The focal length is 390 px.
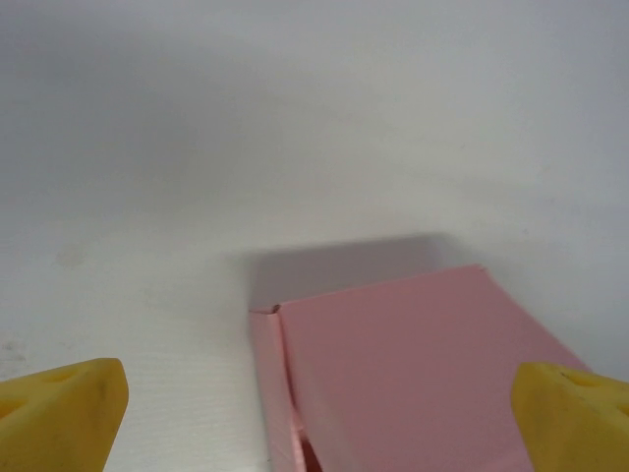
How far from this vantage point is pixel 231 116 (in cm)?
23.7

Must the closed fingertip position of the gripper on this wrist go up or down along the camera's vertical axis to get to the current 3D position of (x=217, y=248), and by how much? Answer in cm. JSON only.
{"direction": "up", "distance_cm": 2.7}

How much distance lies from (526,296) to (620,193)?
0.668ft

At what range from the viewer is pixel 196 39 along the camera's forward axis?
0.767ft

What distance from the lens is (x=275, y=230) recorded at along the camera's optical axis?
23.9 centimetres

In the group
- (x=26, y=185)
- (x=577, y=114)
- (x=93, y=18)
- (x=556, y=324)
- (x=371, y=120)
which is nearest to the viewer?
(x=26, y=185)

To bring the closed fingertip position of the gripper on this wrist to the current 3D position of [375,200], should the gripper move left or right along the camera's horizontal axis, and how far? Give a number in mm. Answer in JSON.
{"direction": "right", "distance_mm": 44}

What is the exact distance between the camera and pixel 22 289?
180 mm

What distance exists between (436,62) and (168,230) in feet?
0.85

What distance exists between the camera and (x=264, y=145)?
244 mm

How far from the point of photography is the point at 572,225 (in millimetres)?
373

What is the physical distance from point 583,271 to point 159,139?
0.39 meters

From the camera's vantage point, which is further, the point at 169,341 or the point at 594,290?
the point at 594,290

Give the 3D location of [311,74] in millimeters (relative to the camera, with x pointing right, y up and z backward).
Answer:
(0, 112, -266)

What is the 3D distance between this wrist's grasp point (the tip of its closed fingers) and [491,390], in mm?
114

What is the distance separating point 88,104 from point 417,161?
0.726 ft

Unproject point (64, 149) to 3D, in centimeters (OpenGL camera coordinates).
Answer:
(-12.6, 4.4, -19.5)

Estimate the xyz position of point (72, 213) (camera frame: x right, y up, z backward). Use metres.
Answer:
(-0.121, 0.011, -0.193)

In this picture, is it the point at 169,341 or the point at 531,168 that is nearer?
the point at 169,341

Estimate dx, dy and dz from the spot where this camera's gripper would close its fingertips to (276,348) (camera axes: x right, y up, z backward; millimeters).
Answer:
(-18, -19, -90)

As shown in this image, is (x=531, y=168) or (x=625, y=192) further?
(x=625, y=192)

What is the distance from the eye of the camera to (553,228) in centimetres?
36.0

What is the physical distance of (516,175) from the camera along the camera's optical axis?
1.138 ft

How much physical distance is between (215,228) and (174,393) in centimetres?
9.1

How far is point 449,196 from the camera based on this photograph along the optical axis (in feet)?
1.01

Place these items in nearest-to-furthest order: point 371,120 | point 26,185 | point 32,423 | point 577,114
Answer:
point 32,423 < point 26,185 < point 371,120 < point 577,114

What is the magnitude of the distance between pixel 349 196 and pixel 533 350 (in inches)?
5.56
